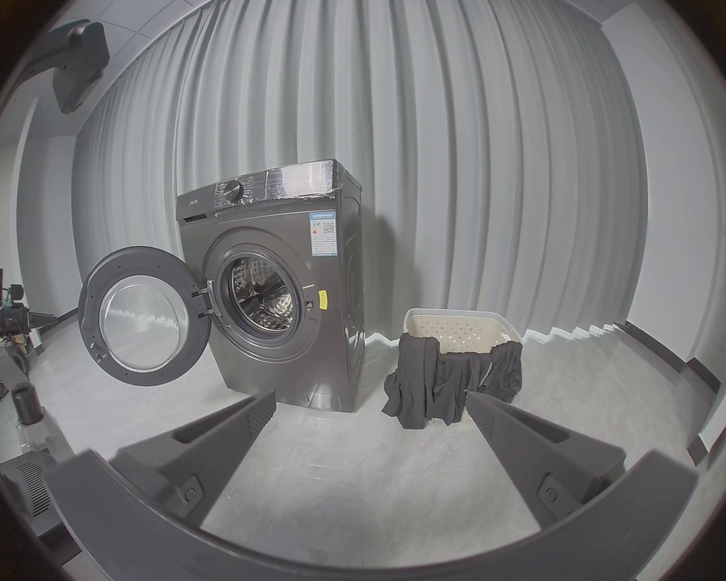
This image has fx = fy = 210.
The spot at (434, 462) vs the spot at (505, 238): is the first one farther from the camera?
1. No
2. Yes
1. No
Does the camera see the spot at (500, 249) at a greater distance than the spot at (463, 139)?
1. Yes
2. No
1. Yes
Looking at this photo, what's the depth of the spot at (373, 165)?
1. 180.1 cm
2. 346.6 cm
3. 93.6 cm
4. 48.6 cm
3. 93.6 cm
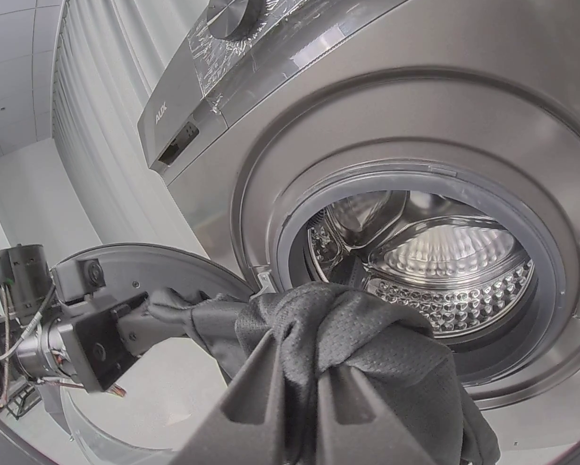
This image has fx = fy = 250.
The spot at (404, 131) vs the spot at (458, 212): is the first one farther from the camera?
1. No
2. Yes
1. No
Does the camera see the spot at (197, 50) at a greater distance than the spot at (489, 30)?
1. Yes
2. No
1. Yes
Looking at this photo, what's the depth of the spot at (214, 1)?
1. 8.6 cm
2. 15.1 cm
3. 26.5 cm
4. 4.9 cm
2. 15.1 cm
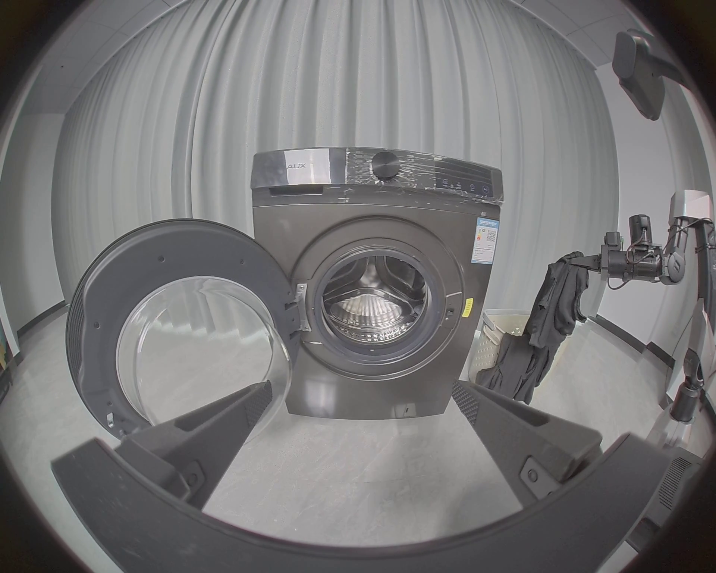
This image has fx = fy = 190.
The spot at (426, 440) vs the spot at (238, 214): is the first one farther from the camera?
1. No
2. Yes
1. No
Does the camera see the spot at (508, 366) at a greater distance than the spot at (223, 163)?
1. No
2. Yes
1. No
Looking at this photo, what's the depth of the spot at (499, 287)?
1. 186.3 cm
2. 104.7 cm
2. 104.7 cm
